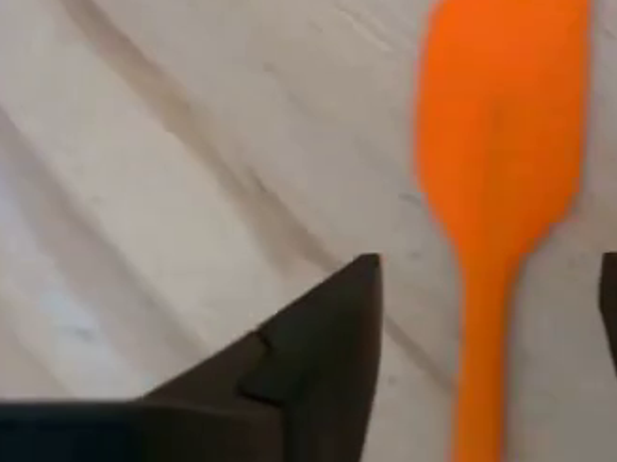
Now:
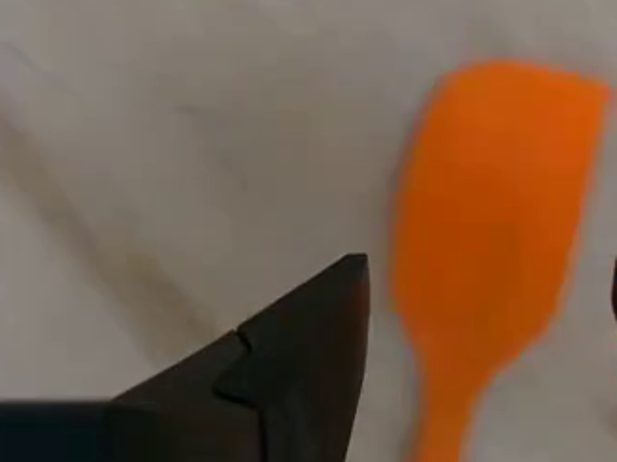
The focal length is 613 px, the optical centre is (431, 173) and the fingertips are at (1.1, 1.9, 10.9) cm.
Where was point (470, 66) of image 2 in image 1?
out of view
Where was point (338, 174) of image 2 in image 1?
[372, 93]
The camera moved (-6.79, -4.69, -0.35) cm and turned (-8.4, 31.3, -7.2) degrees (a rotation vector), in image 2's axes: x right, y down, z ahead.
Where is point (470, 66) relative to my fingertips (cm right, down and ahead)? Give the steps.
Same point in image 1: out of view, so can't triangulate
Depth by eye ≈ 12.4 cm
Right of the camera = (x - centre x) × depth / focal length = (470 - 431) × 12.4 / 613 = 0.8 cm
Down from the camera = (y - centre y) × depth / focal length = (66 - 173) × 12.4 / 613 = -2.2 cm
Offset = (right, down, depth) - fingertips = (0.8, -2.2, 12.4) - (1.1, 1.9, 10.9) = (-0.3, -4.1, 1.5) cm
If I closed now, would that point be between the fingertips? no
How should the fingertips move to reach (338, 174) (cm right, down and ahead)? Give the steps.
Same point in image 1: (372, 93)
Lens distortion: small
Without the rotation = (372, 93) rotated by (8.4, -31.3, 7.2) degrees = (-15, -69)
Shift in x = -15 - 338 = -353 px
Pixels from centre = -15 - 431 = -446 px
Depth = (focal length × move right - pixels from centre × move ahead) / shift = (613 × (-6.79) - (-446) × (-0.35)) / (-353) = (-4162.27 - 156.1) / (-353) = -4318.37 / (-353) = 12.2 cm
Right of the camera = (x - centre x) × depth / focal length = (338 - 431) × 12.2 / 613 = -1.9 cm
Down from the camera = (y - centre y) × depth / focal length = (174 - 173) × 12.2 / 613 = 0.0 cm
Offset = (right, down, depth) - fingertips = (-1.9, 0.0, 12.2) - (1.1, 1.9, 10.9) = (-3.0, -1.9, 1.3) cm
If I closed now, would that point be between the fingertips? no
